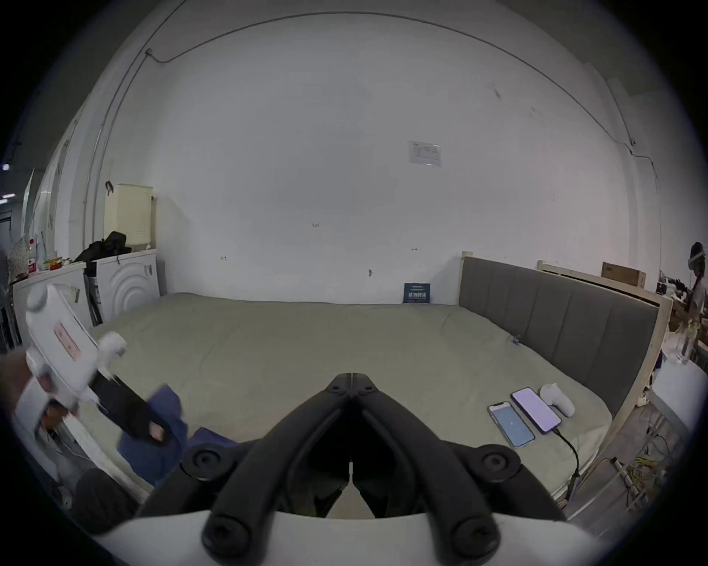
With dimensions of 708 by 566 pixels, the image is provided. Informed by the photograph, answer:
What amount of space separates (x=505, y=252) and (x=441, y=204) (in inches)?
24.56

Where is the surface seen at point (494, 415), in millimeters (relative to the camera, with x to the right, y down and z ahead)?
(330, 311, 356)

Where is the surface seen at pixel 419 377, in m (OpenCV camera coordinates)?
(0.184, 0.264, 0.533)

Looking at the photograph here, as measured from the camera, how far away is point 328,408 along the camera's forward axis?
0.245 feet

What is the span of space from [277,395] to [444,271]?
119.3 centimetres

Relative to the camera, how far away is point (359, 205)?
46.81 inches

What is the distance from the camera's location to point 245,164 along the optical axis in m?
1.095

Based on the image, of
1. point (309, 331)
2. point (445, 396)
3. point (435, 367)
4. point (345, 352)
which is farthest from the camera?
point (309, 331)

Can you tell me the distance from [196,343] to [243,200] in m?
0.931

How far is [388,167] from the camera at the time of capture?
114.7 cm

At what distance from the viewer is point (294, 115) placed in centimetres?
103.7

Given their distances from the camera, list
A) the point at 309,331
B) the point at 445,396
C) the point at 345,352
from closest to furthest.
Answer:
1. the point at 445,396
2. the point at 345,352
3. the point at 309,331

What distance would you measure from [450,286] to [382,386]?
1.012 m

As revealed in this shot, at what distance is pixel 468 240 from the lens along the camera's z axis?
125.0cm

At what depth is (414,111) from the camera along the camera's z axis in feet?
3.478

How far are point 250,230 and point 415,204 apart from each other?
1037 mm

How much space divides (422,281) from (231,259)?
1.254m

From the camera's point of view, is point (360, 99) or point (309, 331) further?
point (360, 99)

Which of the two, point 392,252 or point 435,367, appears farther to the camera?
point 392,252

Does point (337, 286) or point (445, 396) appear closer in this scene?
point (445, 396)

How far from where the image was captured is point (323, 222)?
120.1 cm

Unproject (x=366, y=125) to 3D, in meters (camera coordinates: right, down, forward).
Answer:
(0.076, -0.999, 1.080)

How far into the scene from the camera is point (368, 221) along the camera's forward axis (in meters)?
1.211
